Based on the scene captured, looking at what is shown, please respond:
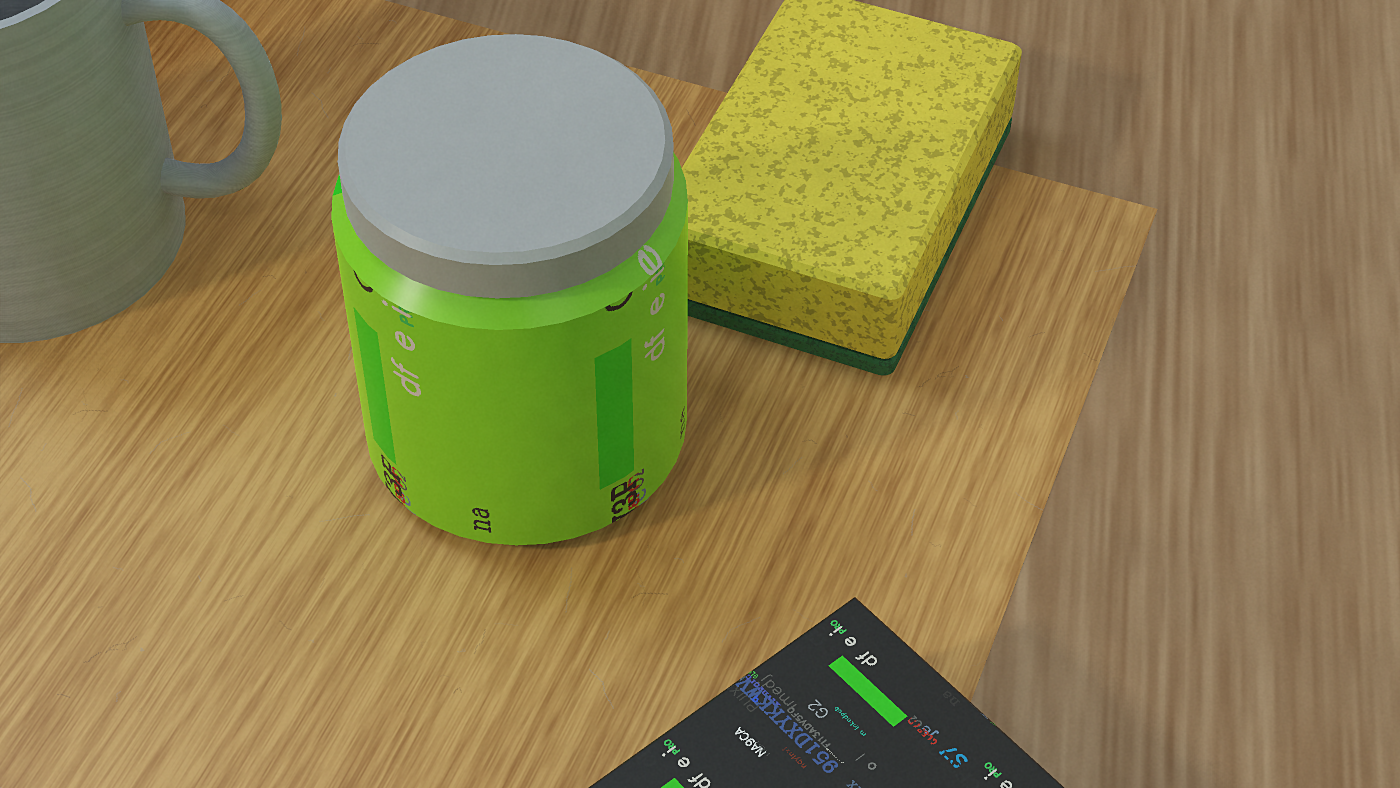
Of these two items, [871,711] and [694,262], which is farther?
[694,262]

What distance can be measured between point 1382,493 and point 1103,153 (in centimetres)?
14.5

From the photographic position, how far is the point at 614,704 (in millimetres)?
576

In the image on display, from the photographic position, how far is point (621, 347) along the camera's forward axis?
0.557 meters

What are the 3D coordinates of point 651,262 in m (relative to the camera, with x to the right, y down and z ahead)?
(-0.012, -0.031, 0.550)

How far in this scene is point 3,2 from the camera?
0.668 meters

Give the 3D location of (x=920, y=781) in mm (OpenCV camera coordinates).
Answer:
(49, 87, 519)

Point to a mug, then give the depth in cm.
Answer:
(105, 155), 62.3 cm

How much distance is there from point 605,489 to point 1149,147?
0.223 meters

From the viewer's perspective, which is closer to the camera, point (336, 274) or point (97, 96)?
point (97, 96)

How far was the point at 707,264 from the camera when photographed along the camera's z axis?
2.105 feet

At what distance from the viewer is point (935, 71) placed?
681 mm

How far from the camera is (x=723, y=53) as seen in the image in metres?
0.737

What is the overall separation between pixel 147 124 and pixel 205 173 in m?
0.024

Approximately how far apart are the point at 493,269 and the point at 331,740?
0.419 ft

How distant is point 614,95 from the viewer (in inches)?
22.11

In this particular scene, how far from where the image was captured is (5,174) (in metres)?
0.607

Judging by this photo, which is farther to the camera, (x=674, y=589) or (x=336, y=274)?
(x=336, y=274)
